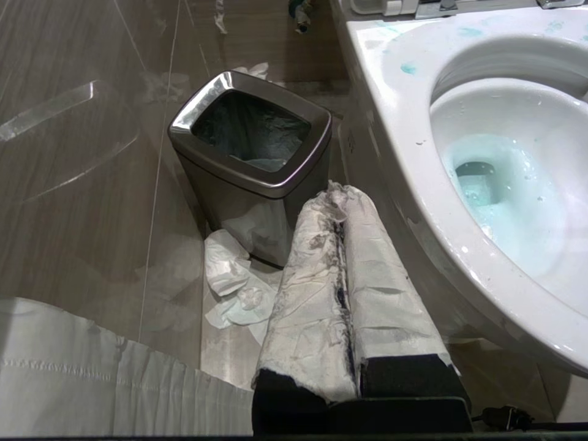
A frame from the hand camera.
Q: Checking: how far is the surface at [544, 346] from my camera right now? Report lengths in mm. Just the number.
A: 331
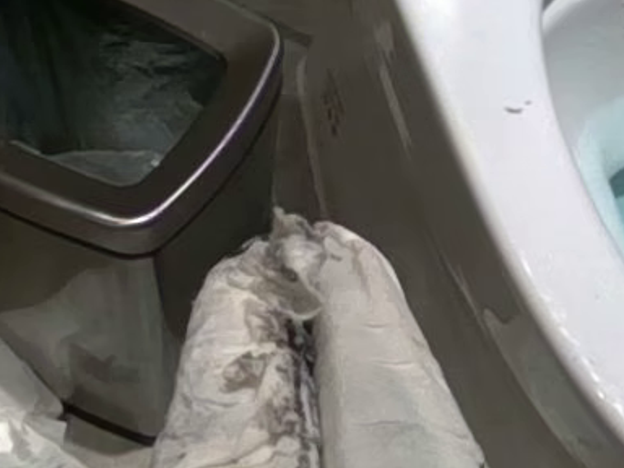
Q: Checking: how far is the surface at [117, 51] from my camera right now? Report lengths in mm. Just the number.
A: 677
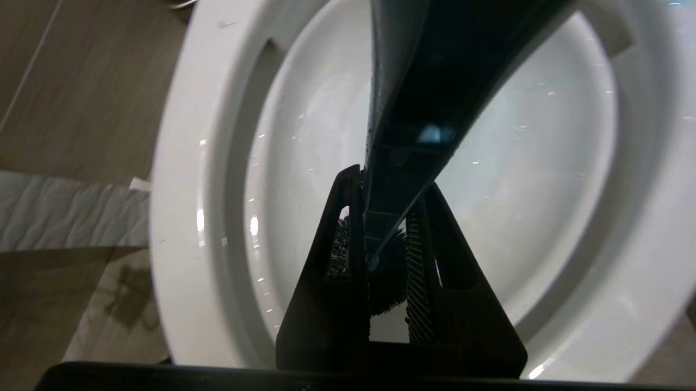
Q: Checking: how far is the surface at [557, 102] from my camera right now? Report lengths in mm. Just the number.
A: 299
